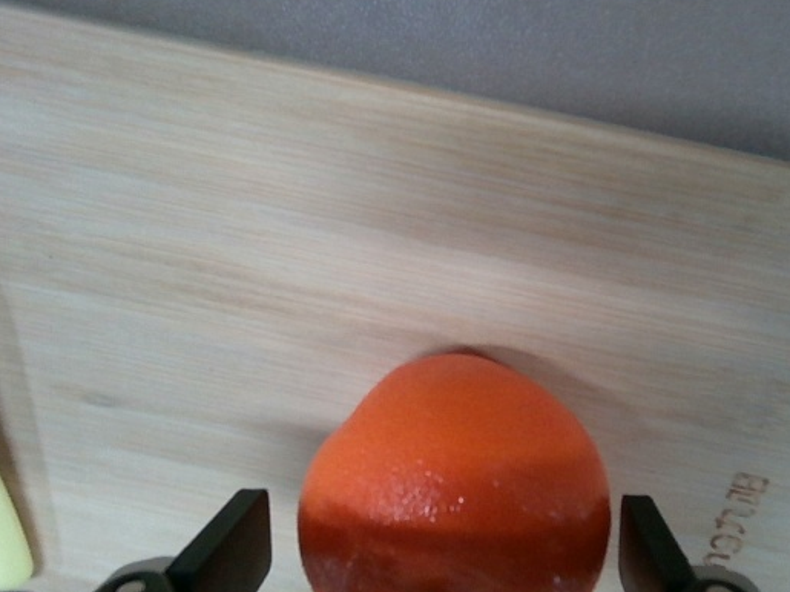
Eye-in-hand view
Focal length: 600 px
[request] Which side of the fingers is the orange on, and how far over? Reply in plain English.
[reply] About 4 millimeters to the right, I think.
